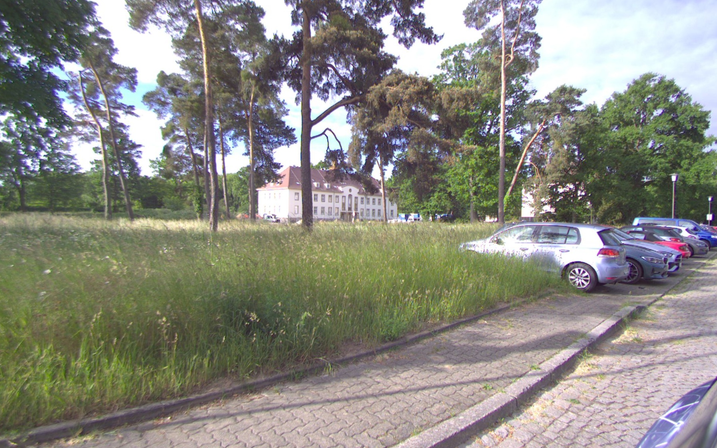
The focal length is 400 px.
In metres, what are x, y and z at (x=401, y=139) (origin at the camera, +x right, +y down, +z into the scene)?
(1.61, -3.06, 14.99)

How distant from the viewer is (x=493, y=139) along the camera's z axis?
56.8 metres

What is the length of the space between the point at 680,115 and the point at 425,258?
3367 inches

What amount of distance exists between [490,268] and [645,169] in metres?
79.2

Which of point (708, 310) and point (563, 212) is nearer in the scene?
point (708, 310)

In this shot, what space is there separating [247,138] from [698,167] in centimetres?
6827

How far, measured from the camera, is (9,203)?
7720 cm

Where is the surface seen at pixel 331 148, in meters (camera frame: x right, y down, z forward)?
(-1.09, -2.89, 15.83)

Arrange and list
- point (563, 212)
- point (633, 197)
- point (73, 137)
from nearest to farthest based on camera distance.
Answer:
point (73, 137)
point (633, 197)
point (563, 212)

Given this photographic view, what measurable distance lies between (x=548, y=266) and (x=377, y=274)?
4.77m

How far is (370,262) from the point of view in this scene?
6.06 metres

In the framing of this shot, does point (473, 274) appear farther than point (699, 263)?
No

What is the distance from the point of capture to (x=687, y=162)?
65.5m

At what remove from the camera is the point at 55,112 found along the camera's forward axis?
14882 mm

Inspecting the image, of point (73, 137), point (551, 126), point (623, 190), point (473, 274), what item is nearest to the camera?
point (473, 274)

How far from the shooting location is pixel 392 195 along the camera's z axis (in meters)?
66.7

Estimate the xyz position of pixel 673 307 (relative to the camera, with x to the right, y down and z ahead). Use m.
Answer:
(5.92, 1.50, 7.58)

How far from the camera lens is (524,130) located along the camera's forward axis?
59.1 metres

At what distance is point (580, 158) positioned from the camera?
63681 millimetres

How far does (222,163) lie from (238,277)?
46.0m

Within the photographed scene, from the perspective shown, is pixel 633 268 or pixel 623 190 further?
pixel 623 190

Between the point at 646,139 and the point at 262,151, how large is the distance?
61.8 meters

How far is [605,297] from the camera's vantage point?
8027 mm
